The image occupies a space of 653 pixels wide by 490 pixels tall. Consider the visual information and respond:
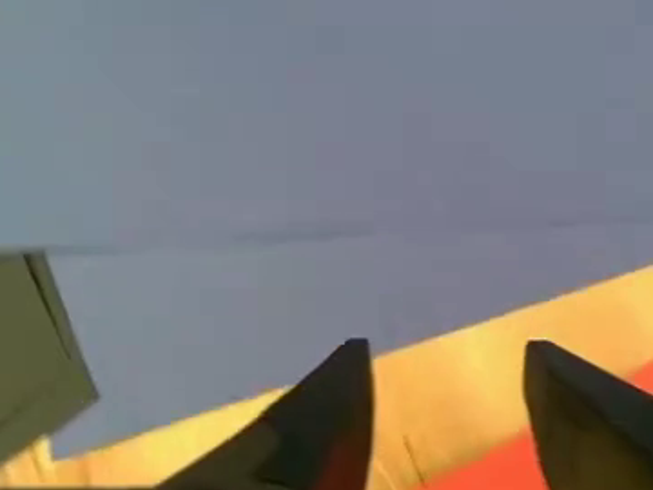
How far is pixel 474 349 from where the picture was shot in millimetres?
157

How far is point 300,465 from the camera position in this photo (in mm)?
61

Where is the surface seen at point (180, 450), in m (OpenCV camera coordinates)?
(-0.041, 0.059, 0.172)

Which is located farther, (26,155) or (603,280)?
(26,155)

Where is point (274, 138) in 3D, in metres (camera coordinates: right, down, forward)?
(-0.016, -0.034, 0.196)

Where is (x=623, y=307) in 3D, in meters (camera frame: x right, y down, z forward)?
(0.080, 0.017, 0.149)

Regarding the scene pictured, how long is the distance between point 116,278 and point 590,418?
15.9 cm

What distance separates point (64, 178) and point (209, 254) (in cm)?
6.4

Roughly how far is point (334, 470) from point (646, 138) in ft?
0.47

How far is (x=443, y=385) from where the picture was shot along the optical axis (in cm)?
15.6

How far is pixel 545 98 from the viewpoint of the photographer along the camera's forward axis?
174 mm

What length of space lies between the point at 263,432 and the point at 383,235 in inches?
4.43

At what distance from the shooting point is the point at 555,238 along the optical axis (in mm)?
160

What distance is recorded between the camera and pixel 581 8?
0.592ft

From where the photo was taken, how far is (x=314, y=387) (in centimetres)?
8.1

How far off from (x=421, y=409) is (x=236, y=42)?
5.51 inches

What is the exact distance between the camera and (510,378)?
0.15 metres

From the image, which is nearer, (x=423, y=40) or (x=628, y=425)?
(x=628, y=425)

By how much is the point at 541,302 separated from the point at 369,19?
11.2 cm

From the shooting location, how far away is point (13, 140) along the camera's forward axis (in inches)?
8.90

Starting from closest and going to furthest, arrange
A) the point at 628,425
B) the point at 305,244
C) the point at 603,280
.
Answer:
the point at 628,425 < the point at 603,280 < the point at 305,244

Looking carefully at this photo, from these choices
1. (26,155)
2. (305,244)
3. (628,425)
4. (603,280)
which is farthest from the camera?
(26,155)

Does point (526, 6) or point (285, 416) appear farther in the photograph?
point (526, 6)
